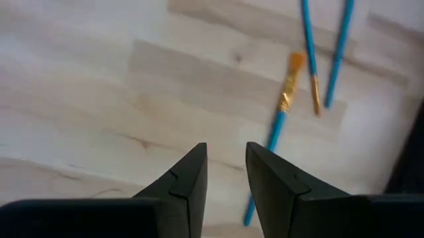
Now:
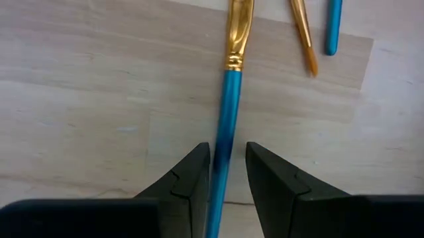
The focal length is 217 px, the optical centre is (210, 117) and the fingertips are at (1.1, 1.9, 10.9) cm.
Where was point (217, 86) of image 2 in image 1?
[273, 116]
